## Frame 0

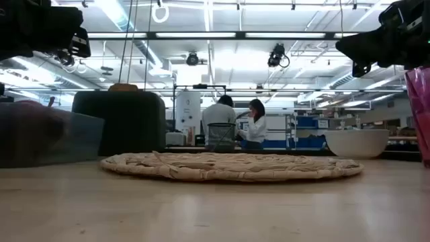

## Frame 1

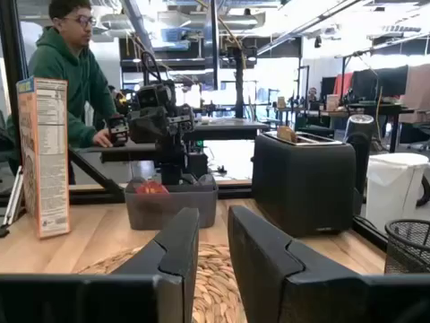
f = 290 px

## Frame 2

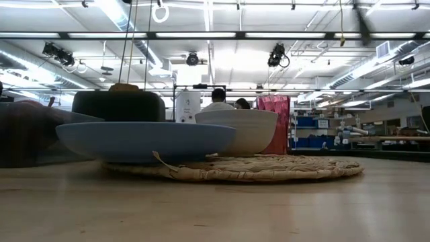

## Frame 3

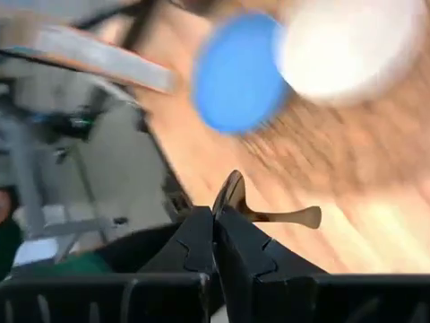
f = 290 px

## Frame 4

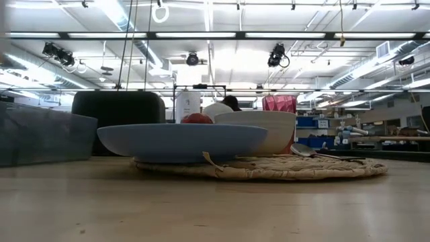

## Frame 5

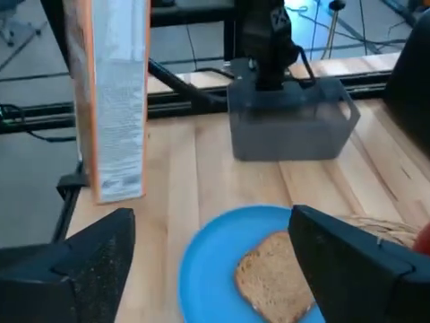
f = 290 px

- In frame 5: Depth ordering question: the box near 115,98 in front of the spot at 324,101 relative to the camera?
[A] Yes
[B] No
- A
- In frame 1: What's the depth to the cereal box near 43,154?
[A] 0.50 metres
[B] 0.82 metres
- A
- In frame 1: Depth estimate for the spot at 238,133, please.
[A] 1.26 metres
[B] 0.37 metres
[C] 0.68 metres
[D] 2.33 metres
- A
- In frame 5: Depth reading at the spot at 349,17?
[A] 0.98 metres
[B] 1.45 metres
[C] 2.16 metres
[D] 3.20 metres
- D
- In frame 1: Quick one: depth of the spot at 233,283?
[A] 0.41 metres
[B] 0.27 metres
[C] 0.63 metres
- A
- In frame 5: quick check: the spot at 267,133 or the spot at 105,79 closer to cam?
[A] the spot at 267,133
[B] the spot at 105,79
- B
